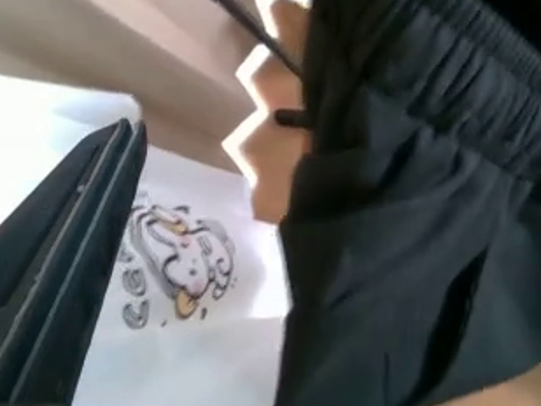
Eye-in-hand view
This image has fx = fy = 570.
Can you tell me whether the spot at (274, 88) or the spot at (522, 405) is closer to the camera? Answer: the spot at (522, 405)
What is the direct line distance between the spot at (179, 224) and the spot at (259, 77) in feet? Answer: about 2.9 feet
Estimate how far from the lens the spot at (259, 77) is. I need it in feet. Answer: about 5.1 feet
